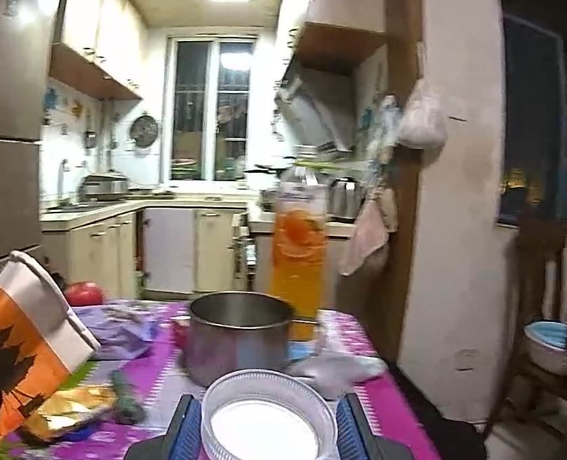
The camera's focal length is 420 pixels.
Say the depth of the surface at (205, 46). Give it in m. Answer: 3.514 m
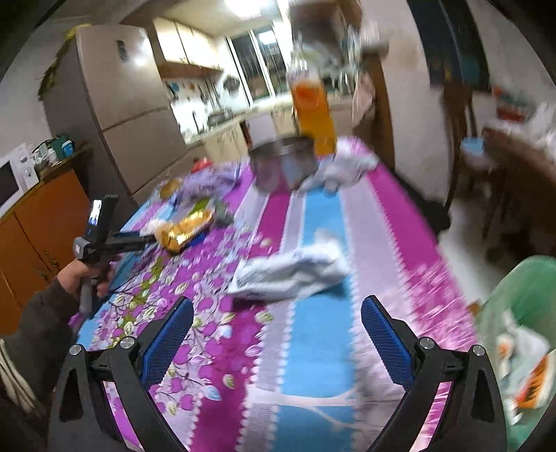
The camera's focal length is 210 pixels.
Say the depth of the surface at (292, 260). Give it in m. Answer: 0.207 m
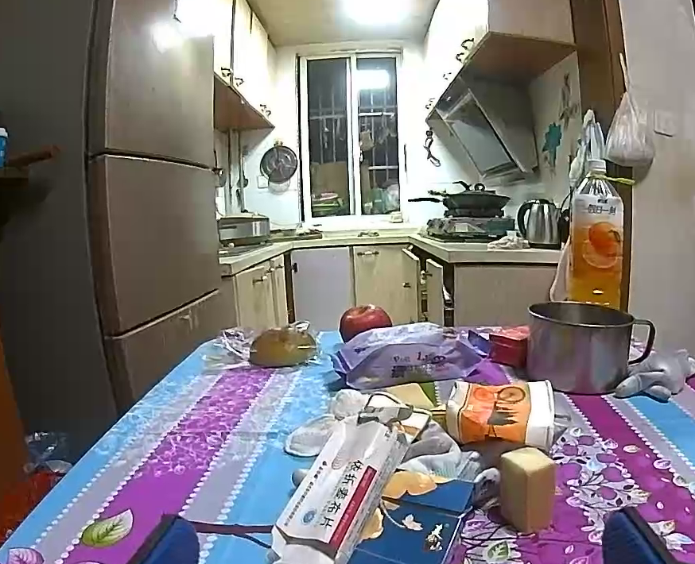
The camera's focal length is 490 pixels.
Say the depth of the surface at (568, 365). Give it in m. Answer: 0.521 m
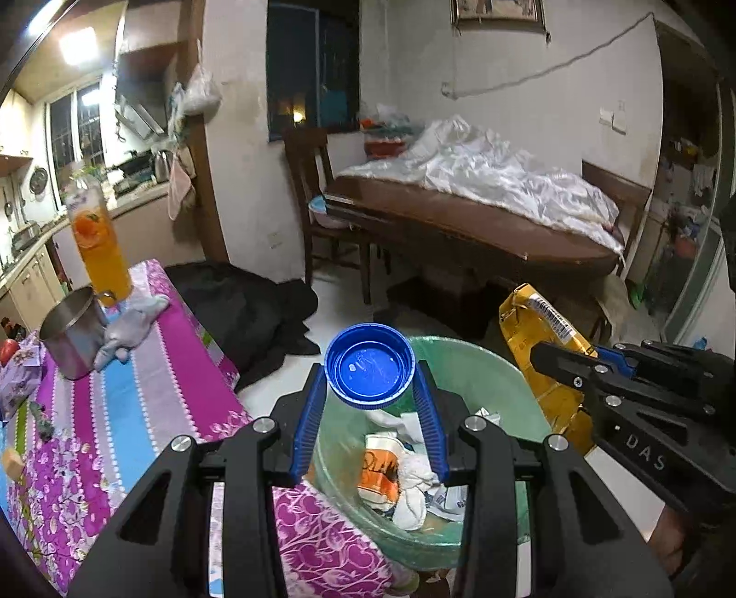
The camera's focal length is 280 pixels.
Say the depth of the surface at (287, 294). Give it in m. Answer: 1.542 m
